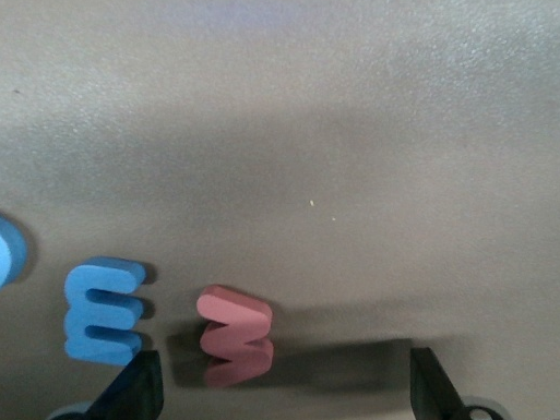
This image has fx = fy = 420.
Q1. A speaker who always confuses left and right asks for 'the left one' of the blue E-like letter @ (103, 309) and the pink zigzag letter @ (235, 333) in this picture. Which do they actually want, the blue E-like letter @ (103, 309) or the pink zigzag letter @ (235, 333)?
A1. the pink zigzag letter

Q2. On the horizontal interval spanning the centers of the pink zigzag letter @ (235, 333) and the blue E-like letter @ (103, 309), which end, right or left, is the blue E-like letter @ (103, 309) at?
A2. left

